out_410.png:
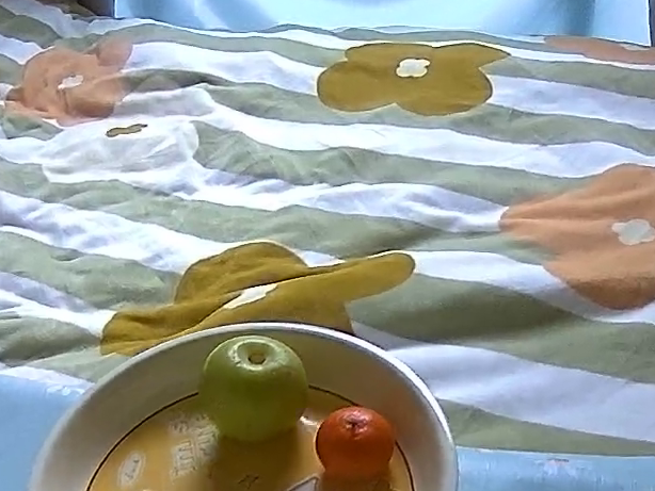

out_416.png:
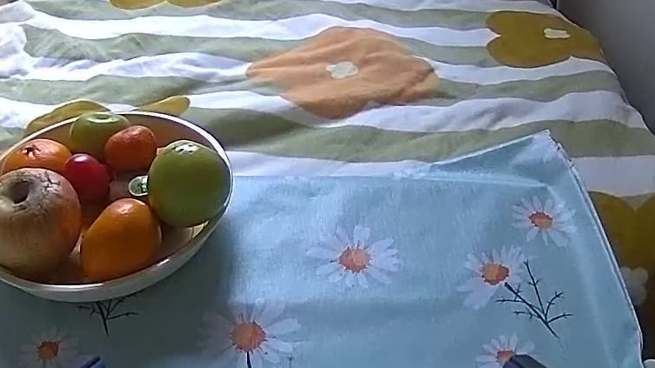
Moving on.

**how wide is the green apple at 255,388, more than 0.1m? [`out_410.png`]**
No.

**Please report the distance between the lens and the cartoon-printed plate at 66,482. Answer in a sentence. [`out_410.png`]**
The range from the camera to the cartoon-printed plate at 66,482 is 0.368m.

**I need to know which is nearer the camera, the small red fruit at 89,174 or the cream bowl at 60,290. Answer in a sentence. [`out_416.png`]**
Of the small red fruit at 89,174 and the cream bowl at 60,290, nearest the camera position is the cream bowl.

